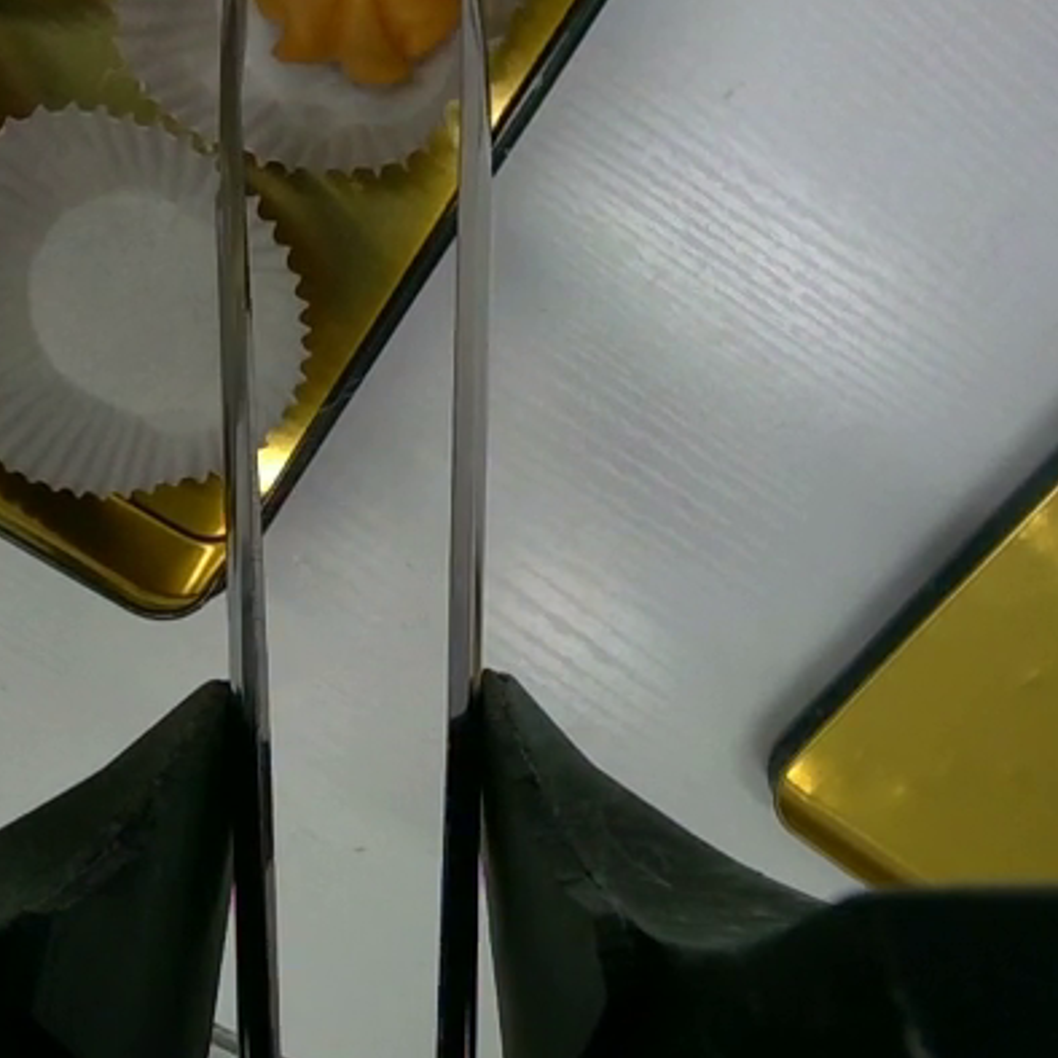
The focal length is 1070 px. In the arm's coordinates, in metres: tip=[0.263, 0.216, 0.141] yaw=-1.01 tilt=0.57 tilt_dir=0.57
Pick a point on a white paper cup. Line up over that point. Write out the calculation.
White paper cup: pixel (65, 326)
Where the gripper would land: (380, 503)
Error right in the picture ~ -0.067 m
Error up in the picture ~ 0.044 m
Picture right, in the arm's axes = (cos(yaw), sin(yaw)) = (cos(-1.01), sin(-1.01)) = (0.532, -0.847)
Picture up, in the arm's axes = (-sin(yaw), cos(yaw)) = (0.847, 0.532)
Move = error right * picture right + error up * picture up = -0.067 * (0.532, -0.847) + 0.044 * (0.847, 0.532) = (0.002, 0.080) m
New position = tip + move = (0.263, 0.216) + (0.002, 0.080) = (0.265, 0.296) m
Length of the move = sqrt(0.002**2 + 0.080**2) = 0.080 m
Lined up before moving (within 0.02 m)? 0.080 >= 0.02, so no
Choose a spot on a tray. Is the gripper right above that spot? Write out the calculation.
Tray: pixel (25, 44)
Where the gripper would land: (380, 503)
Error right in the picture ~ -0.067 m
Error up in the picture ~ 0.100 m
Picture right, in the arm's axes = (cos(yaw), sin(yaw)) = (cos(-1.01), sin(-1.01)) = (0.532, -0.847)
Picture up, in the arm's axes = (-sin(yaw), cos(yaw)) = (0.847, 0.532)
Move = error right * picture right + error up * picture up = -0.067 * (0.532, -0.847) + 0.100 * (0.847, 0.532) = (0.049, 0.110) m
New position = tip + move = (0.263, 0.216) + (0.049, 0.110) = (0.312, 0.326) m
Length of the move = sqrt(0.049**2 + 0.110**2) = 0.120 m
Lined up (within 0.02 m)? 0.120 >= 0.02, so no
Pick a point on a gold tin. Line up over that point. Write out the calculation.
Gold tin: pixel (1045, 729)
Where the gripper would land: (380, 503)
Error right in the picture ~ 0.171 m
Error up in the picture ~ -0.062 m
Picture right, in the arm's axes = (cos(yaw), sin(yaw)) = (cos(-1.01), sin(-1.01)) = (0.532, -0.847)
Picture up, in the arm's axes = (-sin(yaw), cos(yaw)) = (0.847, 0.532)
Move = error right * picture right + error up * picture up = 0.171 * (0.532, -0.847) + (-0.062) * (0.847, 0.532) = (0.038, -0.178) m
New position = tip + move = (0.263, 0.216) + (0.038, -0.178) = (0.301, 0.038) m
Length of the move = sqrt(0.038**2 + (-0.178)**2) = 0.182 m
Lined up before moving (within 0.02 m)? 0.182 >= 0.02, so no
